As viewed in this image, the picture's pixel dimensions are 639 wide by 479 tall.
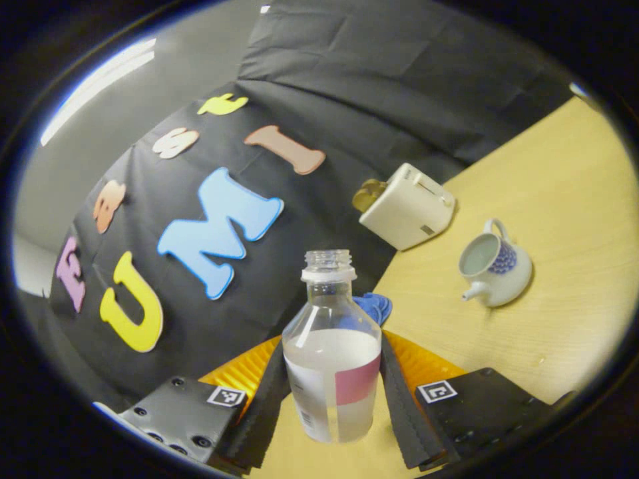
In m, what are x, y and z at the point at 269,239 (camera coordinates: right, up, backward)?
(-0.135, -0.001, -0.564)

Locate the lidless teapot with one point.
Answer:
[494,264]

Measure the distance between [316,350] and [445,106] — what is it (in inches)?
30.69

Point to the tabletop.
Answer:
[566,199]

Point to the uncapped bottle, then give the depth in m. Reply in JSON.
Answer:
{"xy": [333, 352], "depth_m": 0.094}

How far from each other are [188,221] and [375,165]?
659 millimetres

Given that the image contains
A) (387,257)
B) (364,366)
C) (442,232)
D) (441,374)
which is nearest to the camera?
(441,374)

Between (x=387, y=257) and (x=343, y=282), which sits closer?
(x=343, y=282)

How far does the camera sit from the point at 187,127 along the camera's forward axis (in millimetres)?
669

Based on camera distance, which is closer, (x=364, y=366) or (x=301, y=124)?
(x=364, y=366)

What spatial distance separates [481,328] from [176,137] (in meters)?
1.113

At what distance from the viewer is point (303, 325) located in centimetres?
11.0

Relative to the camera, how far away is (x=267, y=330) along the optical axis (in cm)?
49.7

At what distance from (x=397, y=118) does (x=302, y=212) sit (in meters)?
0.507

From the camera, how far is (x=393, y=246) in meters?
0.610

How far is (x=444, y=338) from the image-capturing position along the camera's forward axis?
222 mm

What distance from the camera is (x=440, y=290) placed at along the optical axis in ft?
1.037

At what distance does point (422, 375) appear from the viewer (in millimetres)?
74

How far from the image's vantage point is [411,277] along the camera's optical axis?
457 millimetres

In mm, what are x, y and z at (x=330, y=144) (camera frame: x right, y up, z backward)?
(37, 395, -708)

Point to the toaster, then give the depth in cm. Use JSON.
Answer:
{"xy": [409, 207], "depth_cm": 39.9}
